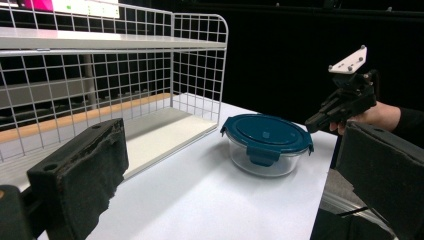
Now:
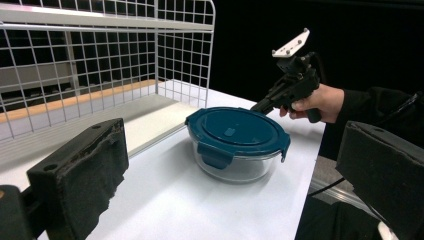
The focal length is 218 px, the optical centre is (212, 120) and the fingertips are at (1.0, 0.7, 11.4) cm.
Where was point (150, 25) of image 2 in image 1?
[167, 45]
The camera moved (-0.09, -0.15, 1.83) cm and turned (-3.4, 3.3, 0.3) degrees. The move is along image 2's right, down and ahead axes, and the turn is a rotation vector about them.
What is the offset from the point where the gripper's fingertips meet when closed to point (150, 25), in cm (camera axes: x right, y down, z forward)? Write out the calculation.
Same point in image 1: (167, 45)
Lens distortion: small
Without the rotation = (167, 45) rotated by (3.4, -3.3, -0.3) degrees = (152, 29)
Disparity in y = 29 - 25 = 4 px, too small to triangulate
Depth by eye ≈ 29.3 cm
Right of the camera = (x - centre x) * depth / focal length = (150 - 212) * 29.3 / 218 = -8.3 cm
Down from the camera = (y - centre y) * depth / focal length = (25 - 120) * 29.3 / 218 = -12.8 cm
Offset = (right, down, depth) - fingertips = (-8.3, -12.8, 29.3) - (1.0, 0.7, 11.4) = (-9.3, -13.5, 17.9) cm
Would closing now pinch that exact spot? no
